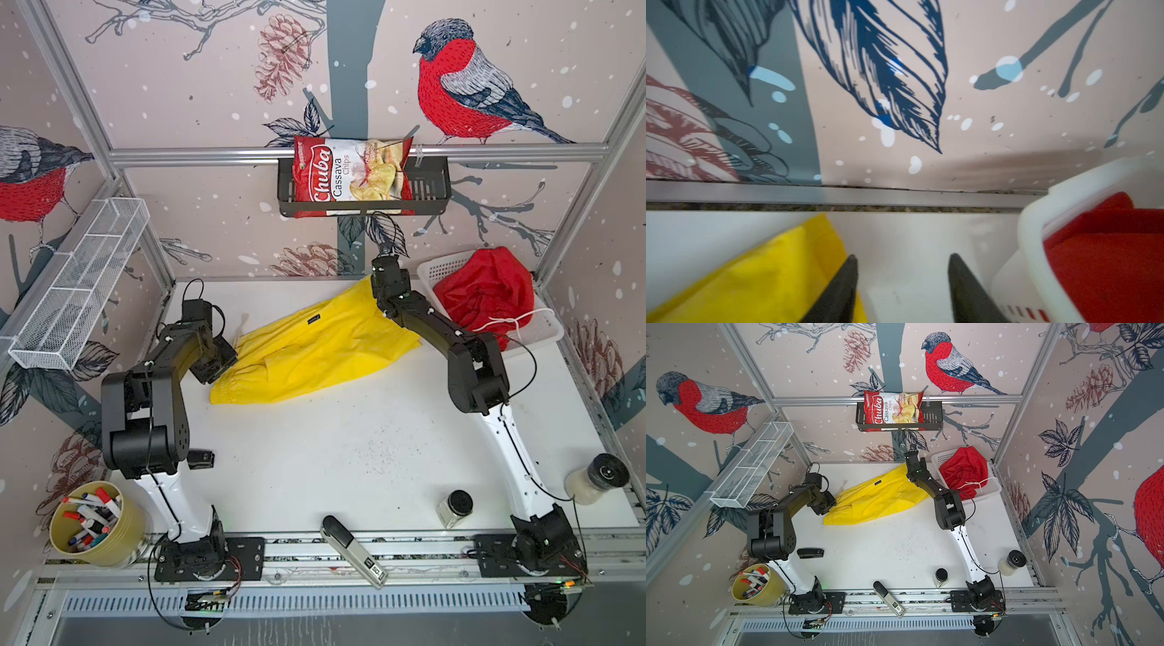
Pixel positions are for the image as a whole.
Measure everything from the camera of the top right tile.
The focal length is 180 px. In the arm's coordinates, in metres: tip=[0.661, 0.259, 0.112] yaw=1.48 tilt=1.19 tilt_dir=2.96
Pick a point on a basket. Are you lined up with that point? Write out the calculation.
Basket: at (1032, 224)
Going straight down, the gripper lands at: (877, 289)
Error right in the picture ≈ 0.082 m
Error up in the picture ≈ 0.023 m
Picture right, in the arm's axes = (cos(yaw), sin(yaw)) = (cos(1.48), sin(1.48)) = (0.091, 0.996)
Picture up, in the arm's axes = (-sin(yaw), cos(yaw)) = (-0.996, 0.091)
Move = error right × picture right + error up × picture up = 0.082 × (0.091, 0.996) + 0.023 × (-0.996, 0.091) = (-0.015, 0.084) m
New position = tip + move = (0.661, 0.259) + (-0.015, 0.084) = (0.646, 0.343) m
Length of the move = √((-0.015)² + 0.084²) = 0.085 m
Lined up (within 0.02 m)? 0.085 ≥ 0.02, so no
